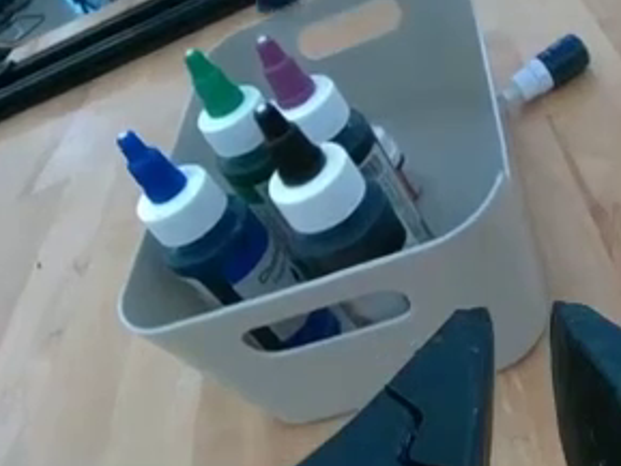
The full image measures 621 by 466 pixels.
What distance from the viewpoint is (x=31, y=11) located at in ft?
12.79

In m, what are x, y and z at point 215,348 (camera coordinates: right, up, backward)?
(-0.028, -0.036, -0.227)

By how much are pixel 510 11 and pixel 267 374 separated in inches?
11.18

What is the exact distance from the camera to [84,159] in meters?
0.56

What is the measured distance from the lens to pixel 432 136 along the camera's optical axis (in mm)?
360

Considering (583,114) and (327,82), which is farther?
(583,114)

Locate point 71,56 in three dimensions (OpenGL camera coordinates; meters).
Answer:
(-0.211, 0.161, -0.678)

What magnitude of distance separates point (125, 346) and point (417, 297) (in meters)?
0.21

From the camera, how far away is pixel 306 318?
0.763ft

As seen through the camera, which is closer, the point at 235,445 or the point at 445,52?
the point at 235,445

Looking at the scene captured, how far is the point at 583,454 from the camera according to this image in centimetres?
8.4

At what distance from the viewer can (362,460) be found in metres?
0.06

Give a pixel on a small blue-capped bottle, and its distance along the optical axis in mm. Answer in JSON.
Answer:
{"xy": [542, 67], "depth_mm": 331}

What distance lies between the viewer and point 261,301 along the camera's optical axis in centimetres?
20.9

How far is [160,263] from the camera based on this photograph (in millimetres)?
268

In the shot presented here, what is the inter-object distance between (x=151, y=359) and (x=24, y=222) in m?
0.22

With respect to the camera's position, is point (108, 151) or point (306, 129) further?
point (108, 151)

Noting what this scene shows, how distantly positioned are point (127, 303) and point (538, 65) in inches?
8.66
